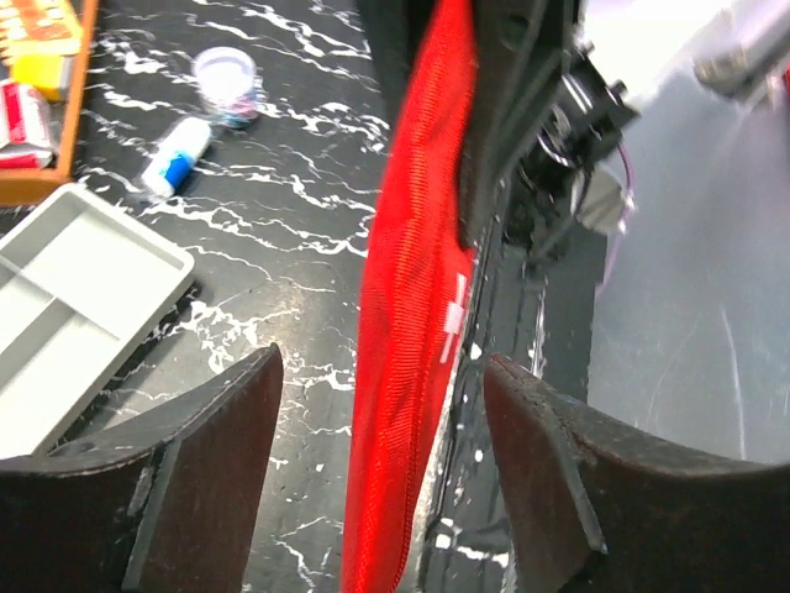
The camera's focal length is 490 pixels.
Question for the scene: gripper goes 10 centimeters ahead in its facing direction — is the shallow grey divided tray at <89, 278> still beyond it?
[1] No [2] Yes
[2] Yes
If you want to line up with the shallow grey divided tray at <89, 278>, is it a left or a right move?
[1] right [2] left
[2] left
